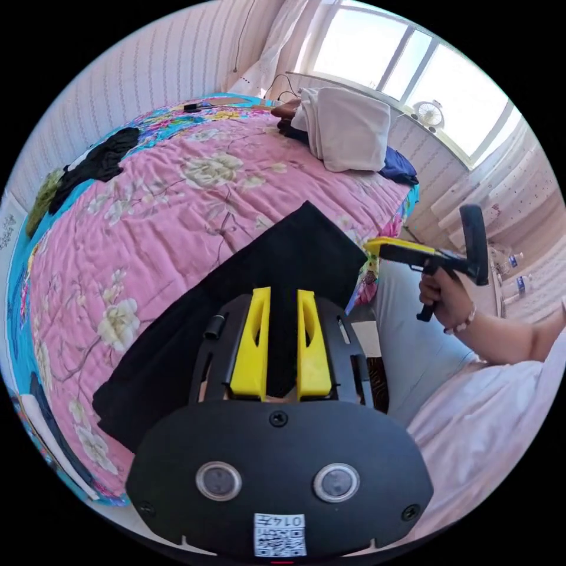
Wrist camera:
Estimate depth: pixel (160, 368).
Answer:
22.3 cm
Is pixel (268, 232) nearer to the camera than pixel (365, 187), or the other way round?
Answer:
pixel (268, 232)
How far into the scene is pixel (163, 331), counting from the camera?
Answer:
24.9 cm
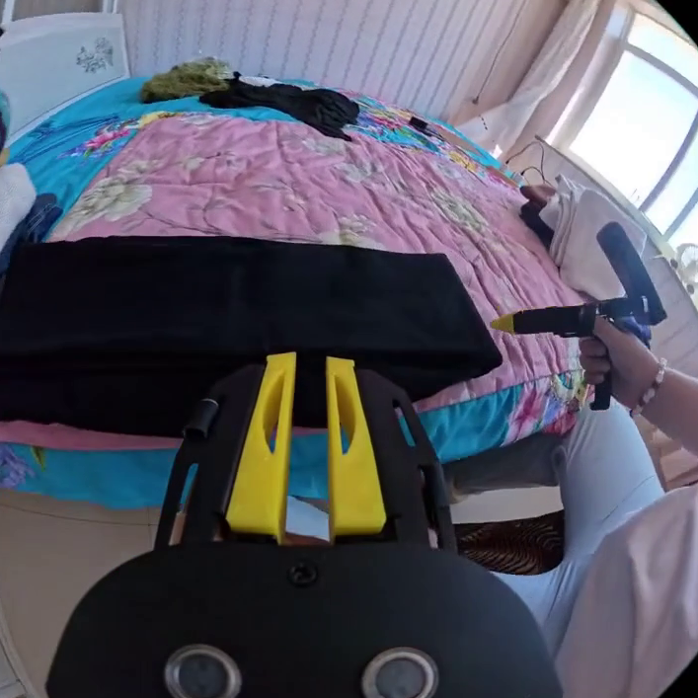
Estimate depth: pixel (233, 566).
Answer:
4.3 cm
Is pixel (116, 433) nearer to the camera than pixel (204, 244), or the other way round?
Answer:
pixel (116, 433)
How far into the scene is pixel (529, 534), counting from the camera?
Answer:
46.4 cm
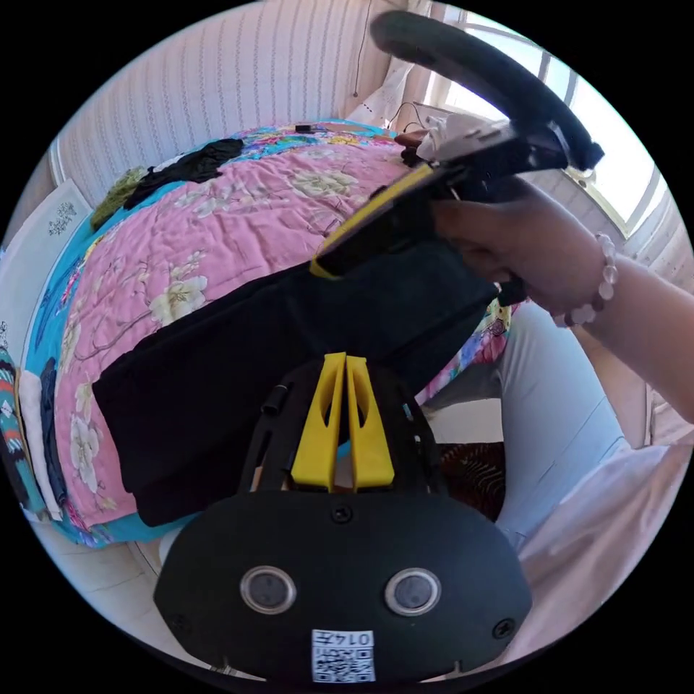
Estimate depth: pixel (223, 395).
Answer:
22.1 cm
Is pixel (434, 306) nearer to the camera than pixel (291, 228), or the other way round?
Answer:
pixel (434, 306)
How far into the scene is pixel (230, 428), counting from the camera?
Answer:
21.1 cm
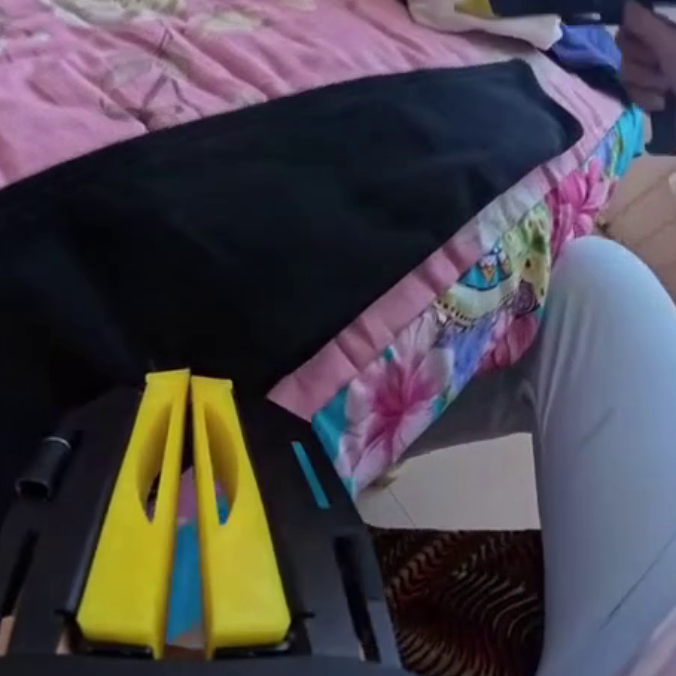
Estimate depth: pixel (106, 323).
Answer:
21.9 cm
Is pixel (210, 313) nearer to the camera than pixel (478, 356), or the other way round?
Answer:
pixel (210, 313)
How far into the scene is pixel (448, 219), counting from the camera?
Answer:
38.5 cm
